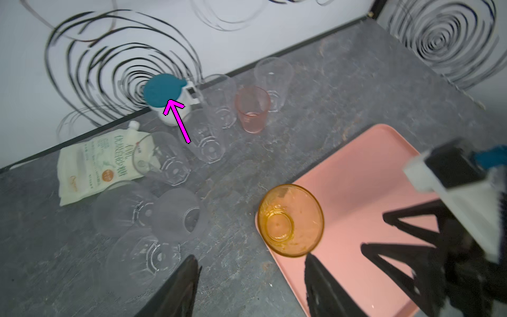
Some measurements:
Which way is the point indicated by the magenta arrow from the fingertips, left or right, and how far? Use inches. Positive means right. -7
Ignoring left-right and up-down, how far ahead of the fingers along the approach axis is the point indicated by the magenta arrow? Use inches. 13
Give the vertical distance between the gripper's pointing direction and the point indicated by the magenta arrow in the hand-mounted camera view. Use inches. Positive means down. -1
